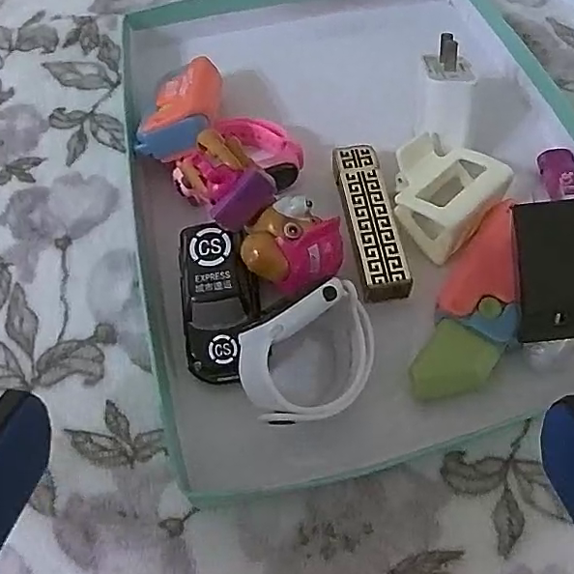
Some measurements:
width of the black toy car?
=> Roughly 3.1 cm.
Which is nearer to the camera, would you say: the purple tube near (561, 174) or the black toy car?
=> The black toy car.
How long is the black toy car at its longest point?
=> Roughly 6.7 cm.
Camera-to-tray range?
=> Roughly 36.8 cm.
